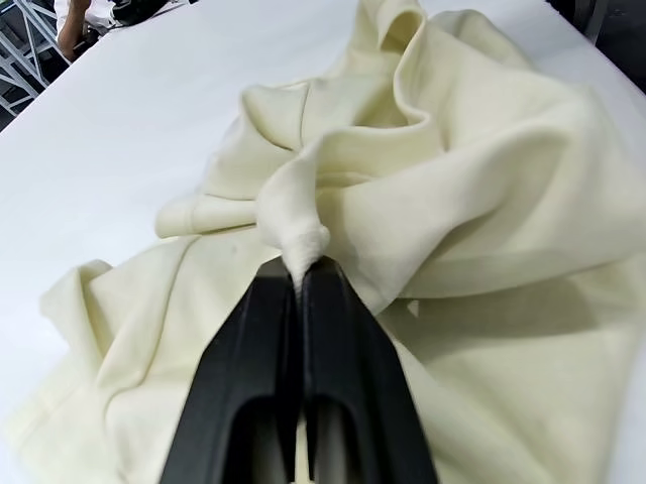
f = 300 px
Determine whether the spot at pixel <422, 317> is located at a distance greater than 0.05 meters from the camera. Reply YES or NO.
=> YES
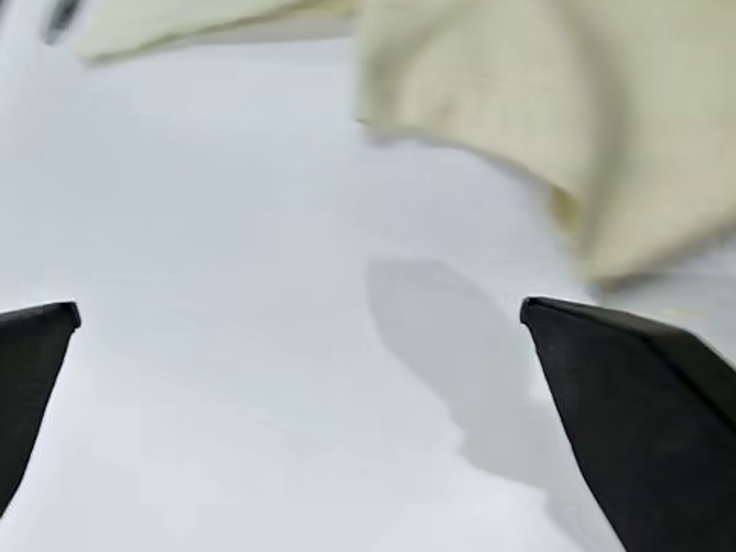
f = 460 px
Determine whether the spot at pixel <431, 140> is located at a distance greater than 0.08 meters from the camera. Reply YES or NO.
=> YES
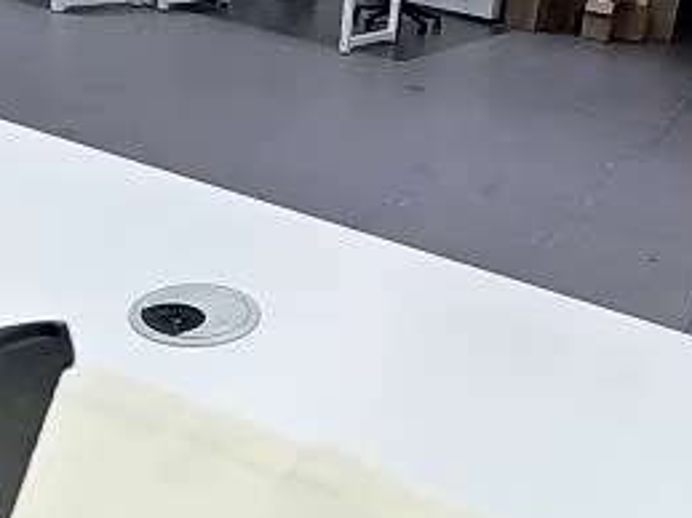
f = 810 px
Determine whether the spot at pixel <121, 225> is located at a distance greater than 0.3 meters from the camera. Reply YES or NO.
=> YES
